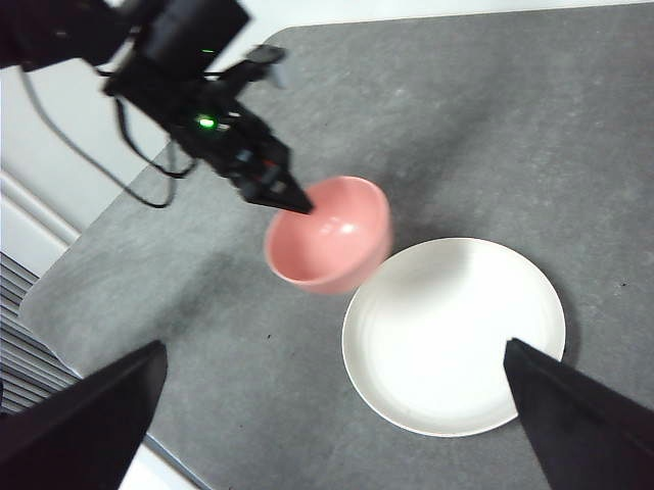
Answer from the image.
[request] Tell me the along-axis distance from the gripper's tips to the white plate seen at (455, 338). Measure in cm. No need to be exact.
[reply] Approx. 27cm
[request] gripper has to go right for the white plate? True or false?
[reply] True
[request] What's the distance between the gripper's fingertips and the red bowl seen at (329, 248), in cm? No need to be exact.
[reply] Approx. 38cm
